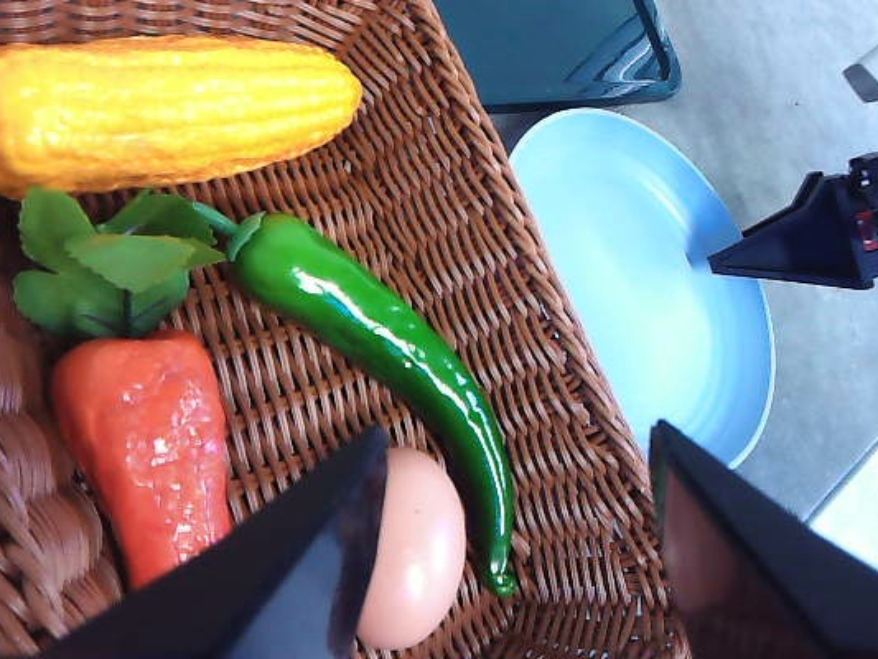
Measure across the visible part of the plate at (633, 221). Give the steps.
Real span ≈ 20.9 cm
Edges: (582, 109), (744, 457)
Span in pixels = sqrt((744 - 582)^2 + (457 - 109)^2) = 384 px
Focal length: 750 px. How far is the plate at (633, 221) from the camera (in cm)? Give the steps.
Distance = focal length * real span / span in pixels = 750 * 20.9 / 384 = 40.8 cm
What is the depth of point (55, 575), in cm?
16.9
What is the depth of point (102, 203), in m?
0.239
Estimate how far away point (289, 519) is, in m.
0.092
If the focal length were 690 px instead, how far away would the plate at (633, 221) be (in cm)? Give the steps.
Distance = focal length * real span / span in pixels = 690 * 20.9 / 384 = 37.6 cm
